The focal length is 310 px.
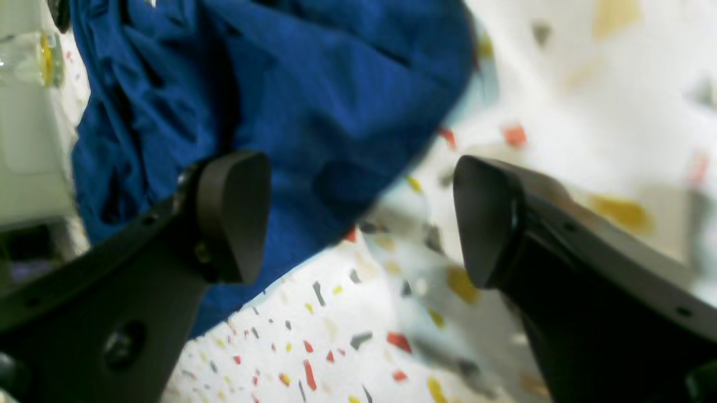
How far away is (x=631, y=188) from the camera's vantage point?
81 mm

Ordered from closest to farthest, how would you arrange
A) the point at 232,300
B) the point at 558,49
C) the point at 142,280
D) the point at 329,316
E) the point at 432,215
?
the point at 142,280, the point at 558,49, the point at 432,215, the point at 329,316, the point at 232,300

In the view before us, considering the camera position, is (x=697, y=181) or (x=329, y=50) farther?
(x=329, y=50)

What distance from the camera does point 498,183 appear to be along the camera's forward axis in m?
0.073

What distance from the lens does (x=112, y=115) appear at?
29.1cm

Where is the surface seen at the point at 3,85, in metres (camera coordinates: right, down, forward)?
(-0.753, -0.246, 0.633)

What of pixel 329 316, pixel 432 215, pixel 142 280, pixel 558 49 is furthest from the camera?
pixel 329 316

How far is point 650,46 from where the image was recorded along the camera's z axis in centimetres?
7.3

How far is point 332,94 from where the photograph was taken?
13.0 cm

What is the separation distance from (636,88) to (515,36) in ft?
0.111

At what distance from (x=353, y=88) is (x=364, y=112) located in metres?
0.011

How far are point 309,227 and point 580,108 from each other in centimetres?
12.1

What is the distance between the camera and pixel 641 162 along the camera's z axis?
0.257 ft

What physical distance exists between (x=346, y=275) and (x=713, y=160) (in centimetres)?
13.1

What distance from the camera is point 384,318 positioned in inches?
5.67

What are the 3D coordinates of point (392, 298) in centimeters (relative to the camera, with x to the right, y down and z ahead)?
(1.5, 4.4, 13.9)

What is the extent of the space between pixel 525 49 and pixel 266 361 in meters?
0.240

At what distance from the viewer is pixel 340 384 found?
175 millimetres

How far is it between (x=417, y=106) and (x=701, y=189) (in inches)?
3.11

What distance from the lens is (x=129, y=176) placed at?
316 mm

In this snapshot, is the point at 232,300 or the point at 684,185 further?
the point at 232,300

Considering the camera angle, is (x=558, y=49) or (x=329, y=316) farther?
(x=329, y=316)

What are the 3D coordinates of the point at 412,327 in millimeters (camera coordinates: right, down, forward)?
(23, 55, 135)
